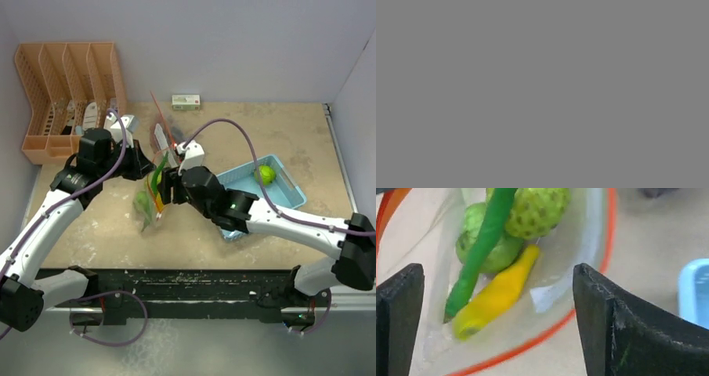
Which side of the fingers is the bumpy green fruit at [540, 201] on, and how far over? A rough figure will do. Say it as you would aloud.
thirty-four millimetres right

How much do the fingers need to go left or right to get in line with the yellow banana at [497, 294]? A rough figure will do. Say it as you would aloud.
two millimetres left

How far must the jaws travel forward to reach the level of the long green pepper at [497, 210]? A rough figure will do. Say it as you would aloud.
one hundred six millimetres

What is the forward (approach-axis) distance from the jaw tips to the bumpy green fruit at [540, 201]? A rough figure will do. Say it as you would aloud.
one hundred twenty-eight millimetres

